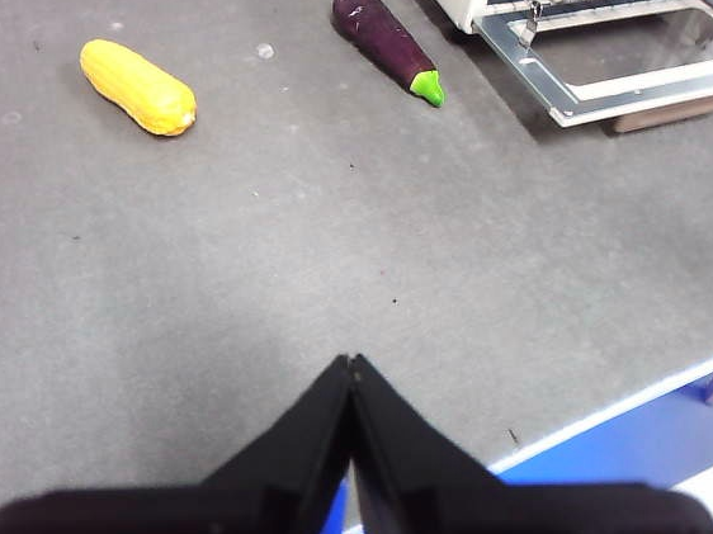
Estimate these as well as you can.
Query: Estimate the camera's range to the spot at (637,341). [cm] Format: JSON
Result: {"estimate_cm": 40.6}
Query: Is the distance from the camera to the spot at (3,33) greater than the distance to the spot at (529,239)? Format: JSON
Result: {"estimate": true}
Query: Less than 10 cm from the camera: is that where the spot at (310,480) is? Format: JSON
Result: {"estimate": true}
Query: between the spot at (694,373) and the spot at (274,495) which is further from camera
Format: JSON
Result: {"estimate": "spot at (694,373)"}
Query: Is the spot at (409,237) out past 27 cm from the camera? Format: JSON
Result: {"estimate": true}
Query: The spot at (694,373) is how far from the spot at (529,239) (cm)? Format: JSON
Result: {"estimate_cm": 14.5}
